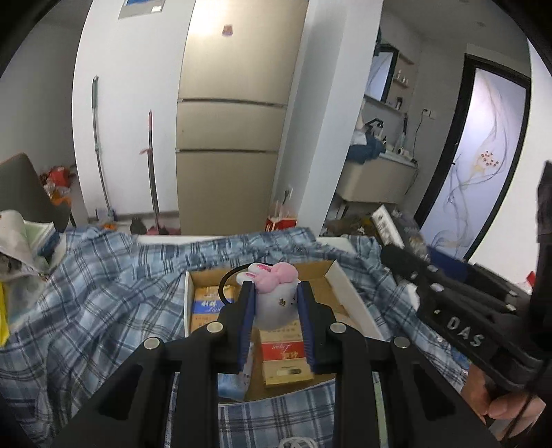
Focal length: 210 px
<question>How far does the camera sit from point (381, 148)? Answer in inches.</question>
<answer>48.9 inches</answer>
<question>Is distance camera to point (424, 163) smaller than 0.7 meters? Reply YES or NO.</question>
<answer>NO</answer>
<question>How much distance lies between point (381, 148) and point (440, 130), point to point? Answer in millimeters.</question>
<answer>843 millimeters</answer>
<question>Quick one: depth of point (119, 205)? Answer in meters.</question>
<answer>1.362 meters</answer>
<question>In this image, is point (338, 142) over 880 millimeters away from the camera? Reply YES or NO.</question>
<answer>YES</answer>
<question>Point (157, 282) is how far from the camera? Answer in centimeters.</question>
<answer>28.5 centimeters</answer>
